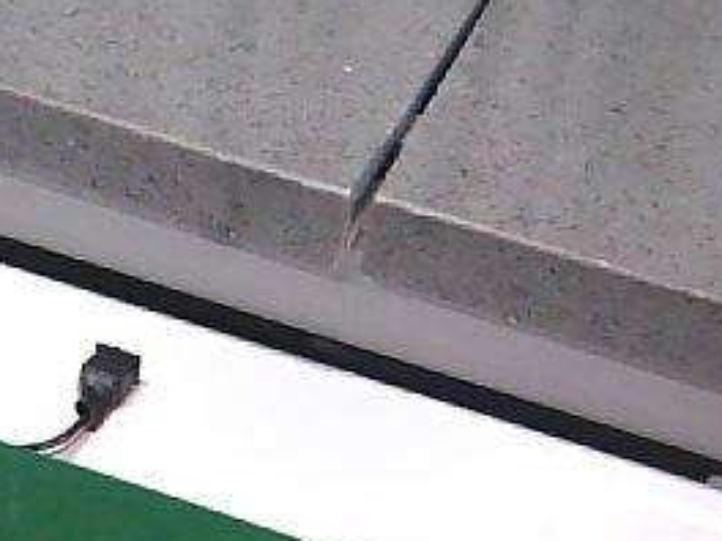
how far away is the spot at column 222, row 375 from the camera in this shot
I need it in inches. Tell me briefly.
The camera sees the spot at column 222, row 375 at a depth of 22.9 in.

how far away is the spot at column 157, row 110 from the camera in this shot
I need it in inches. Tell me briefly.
The camera sees the spot at column 157, row 110 at a depth of 22.5 in.

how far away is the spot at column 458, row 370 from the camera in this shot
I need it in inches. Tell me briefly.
The camera sees the spot at column 458, row 370 at a depth of 23.4 in.

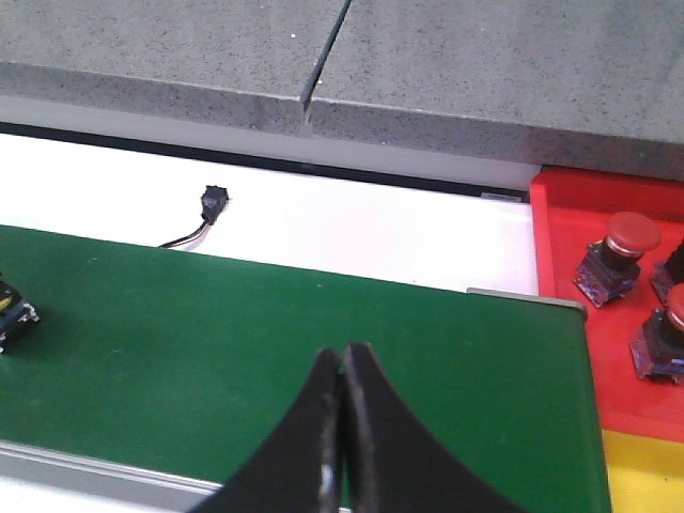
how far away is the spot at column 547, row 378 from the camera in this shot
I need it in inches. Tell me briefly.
The camera sees the spot at column 547, row 378 at a depth of 12.4 in.

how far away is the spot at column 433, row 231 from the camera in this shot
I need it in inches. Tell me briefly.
The camera sees the spot at column 433, row 231 at a depth of 19.2 in.

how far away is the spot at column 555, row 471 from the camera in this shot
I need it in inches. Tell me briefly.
The camera sees the spot at column 555, row 471 at a depth of 11.0 in.

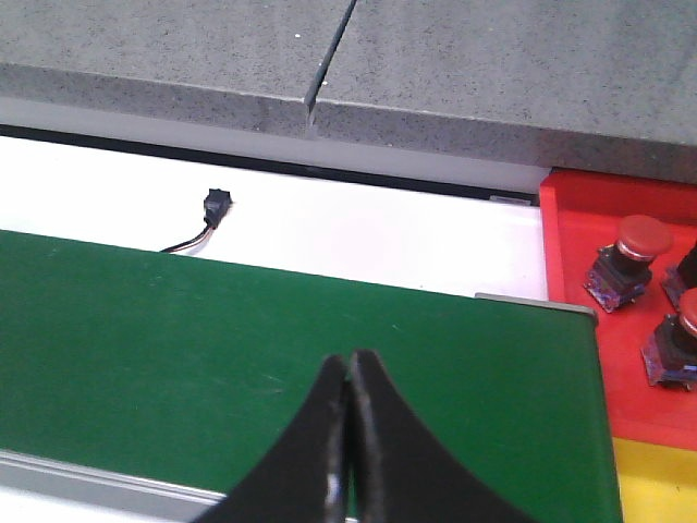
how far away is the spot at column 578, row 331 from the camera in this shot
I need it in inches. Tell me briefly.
The camera sees the spot at column 578, row 331 at a depth of 13.3 in.

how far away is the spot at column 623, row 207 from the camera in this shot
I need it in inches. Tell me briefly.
The camera sees the spot at column 623, row 207 at a depth of 19.3 in.

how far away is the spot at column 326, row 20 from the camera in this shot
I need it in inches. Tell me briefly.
The camera sees the spot at column 326, row 20 at a depth of 22.2 in.

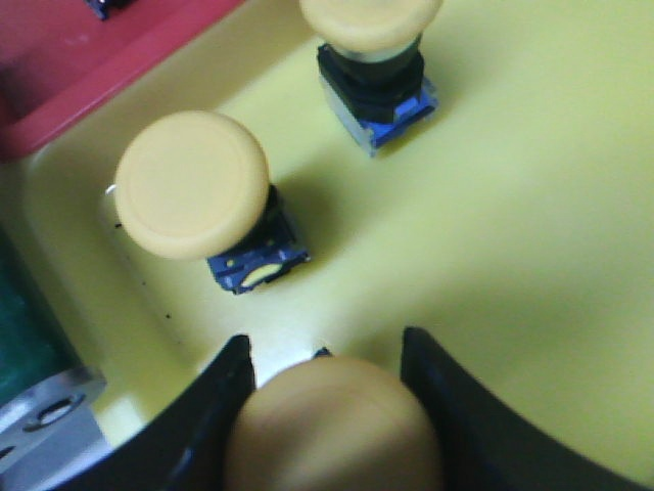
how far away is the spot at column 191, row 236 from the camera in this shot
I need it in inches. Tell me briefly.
The camera sees the spot at column 191, row 236 at a depth of 4.6 in.

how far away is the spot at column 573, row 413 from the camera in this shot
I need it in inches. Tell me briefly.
The camera sees the spot at column 573, row 413 at a depth of 6.6 in.

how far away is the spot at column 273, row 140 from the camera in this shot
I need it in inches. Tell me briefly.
The camera sees the spot at column 273, row 140 at a depth of 8.1 in.

